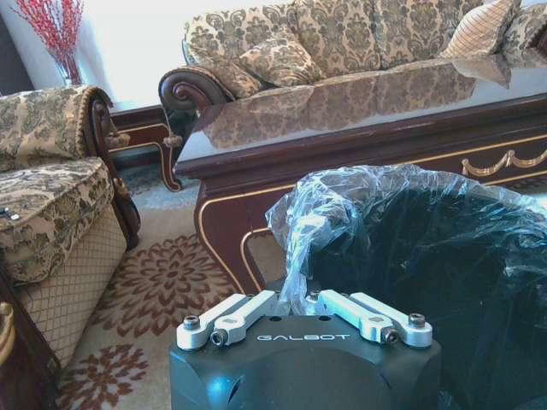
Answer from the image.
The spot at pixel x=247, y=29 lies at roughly 208.6 cm from the camera.
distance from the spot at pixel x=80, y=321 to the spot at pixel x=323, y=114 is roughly 85.2 cm
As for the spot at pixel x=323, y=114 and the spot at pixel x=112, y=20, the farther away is the spot at pixel x=112, y=20.
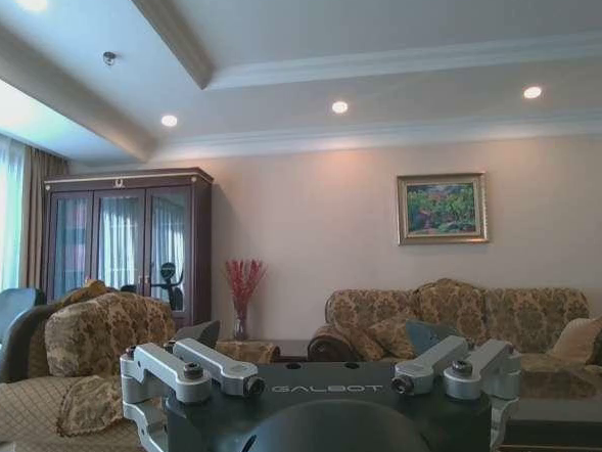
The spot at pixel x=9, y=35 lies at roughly 228.9 cm from the camera.
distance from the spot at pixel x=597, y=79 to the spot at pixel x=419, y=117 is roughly 127.8 cm
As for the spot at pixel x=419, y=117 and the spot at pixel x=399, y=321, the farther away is the spot at pixel x=419, y=117.
